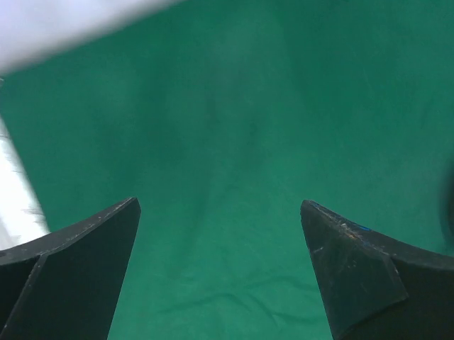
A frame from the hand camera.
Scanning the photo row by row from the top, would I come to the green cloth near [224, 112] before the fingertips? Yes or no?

Yes.

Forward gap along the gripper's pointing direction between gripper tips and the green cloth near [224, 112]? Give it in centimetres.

12.6 centimetres.

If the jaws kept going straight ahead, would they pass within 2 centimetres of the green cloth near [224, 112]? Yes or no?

No.

